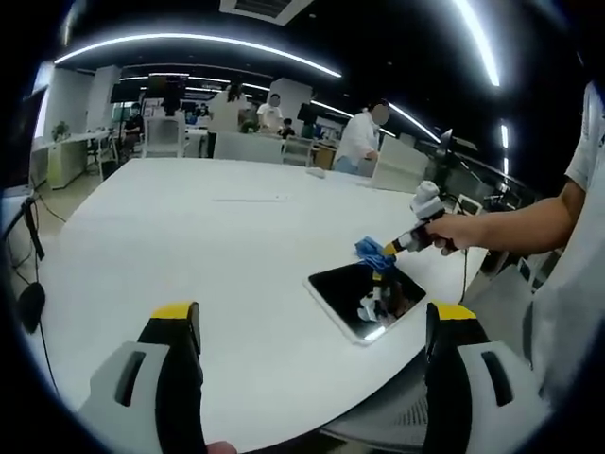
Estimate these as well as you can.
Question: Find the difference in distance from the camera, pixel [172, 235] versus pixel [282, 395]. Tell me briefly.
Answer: 9.1 inches farther.

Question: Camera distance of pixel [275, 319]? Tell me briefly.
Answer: 10.8 inches, roughly.

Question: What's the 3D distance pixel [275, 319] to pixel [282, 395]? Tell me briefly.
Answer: About 4.8 inches.

